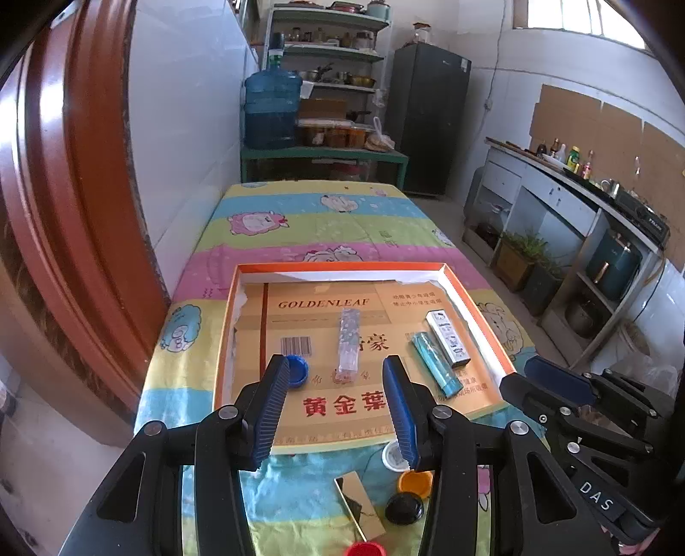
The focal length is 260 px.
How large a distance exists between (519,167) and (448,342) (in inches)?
54.67

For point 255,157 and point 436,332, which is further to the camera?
point 255,157

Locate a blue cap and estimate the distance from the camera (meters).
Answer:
(296, 371), 0.244 meters

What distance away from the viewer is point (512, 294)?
1.283 metres

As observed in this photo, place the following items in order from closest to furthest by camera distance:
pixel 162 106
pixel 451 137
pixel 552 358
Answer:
pixel 162 106 < pixel 552 358 < pixel 451 137

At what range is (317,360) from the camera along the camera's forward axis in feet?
0.865

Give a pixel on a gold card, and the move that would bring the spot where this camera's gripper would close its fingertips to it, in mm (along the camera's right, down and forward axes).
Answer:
[360, 505], offset (17, 124, 20)

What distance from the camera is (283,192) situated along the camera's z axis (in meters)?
0.628

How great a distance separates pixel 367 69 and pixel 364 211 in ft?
7.392

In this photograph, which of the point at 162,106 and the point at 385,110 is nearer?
the point at 162,106

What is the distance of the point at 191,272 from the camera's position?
0.356 m

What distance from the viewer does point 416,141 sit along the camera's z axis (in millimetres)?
1937

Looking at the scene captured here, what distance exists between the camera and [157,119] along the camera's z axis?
8.73 inches

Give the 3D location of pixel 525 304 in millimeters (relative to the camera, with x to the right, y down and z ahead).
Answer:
(1044, 65, 1197)

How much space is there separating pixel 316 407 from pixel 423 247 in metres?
0.365

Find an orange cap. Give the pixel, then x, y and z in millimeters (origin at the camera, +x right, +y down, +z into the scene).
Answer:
(414, 481), at (64, 157, 172)

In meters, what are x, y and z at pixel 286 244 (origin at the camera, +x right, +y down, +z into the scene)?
(-0.086, -0.082, 0.435)

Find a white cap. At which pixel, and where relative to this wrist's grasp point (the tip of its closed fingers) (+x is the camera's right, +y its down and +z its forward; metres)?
(393,456), offset (0.047, 0.103, 0.059)

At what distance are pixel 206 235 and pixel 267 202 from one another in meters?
0.181

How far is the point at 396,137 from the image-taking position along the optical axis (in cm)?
195.3

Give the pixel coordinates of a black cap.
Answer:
(405, 508)

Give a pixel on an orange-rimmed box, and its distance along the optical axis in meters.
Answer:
(355, 267), 0.357 meters

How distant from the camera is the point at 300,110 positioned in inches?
41.35
